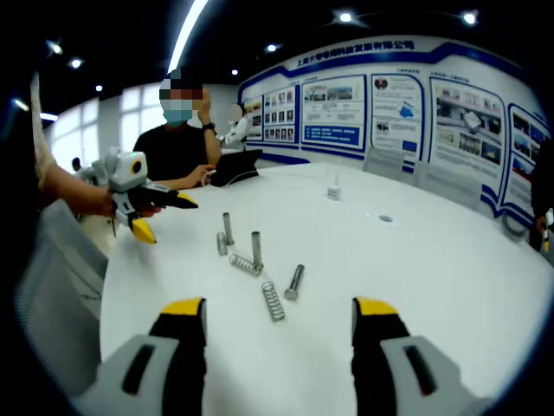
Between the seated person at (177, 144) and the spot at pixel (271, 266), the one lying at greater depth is the seated person at (177, 144).
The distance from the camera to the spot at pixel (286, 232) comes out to 34.8 cm.
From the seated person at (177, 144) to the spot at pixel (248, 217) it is 55.6 cm.
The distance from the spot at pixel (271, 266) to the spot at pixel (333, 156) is 248.0 cm.
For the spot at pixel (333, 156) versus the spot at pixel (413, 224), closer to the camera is the spot at pixel (413, 224).
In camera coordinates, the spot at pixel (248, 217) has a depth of 40.6 cm.
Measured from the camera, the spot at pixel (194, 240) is 31.4 cm away.
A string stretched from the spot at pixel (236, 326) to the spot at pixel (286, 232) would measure 21.1 cm.
